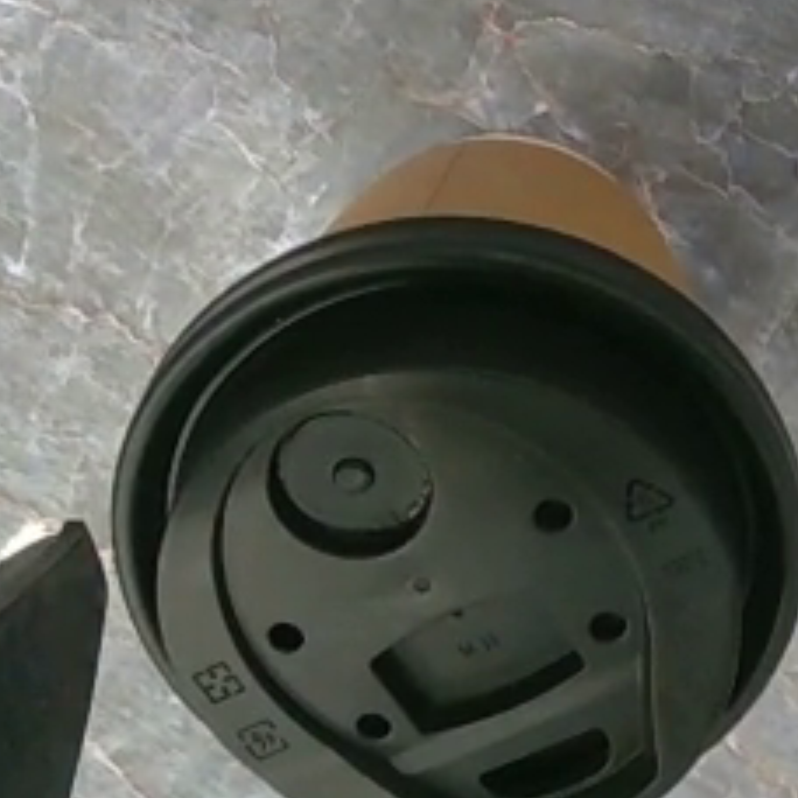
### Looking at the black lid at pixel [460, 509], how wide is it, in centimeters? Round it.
Roughly 8 centimeters.

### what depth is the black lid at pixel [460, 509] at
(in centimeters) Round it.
Roughly 16 centimeters.

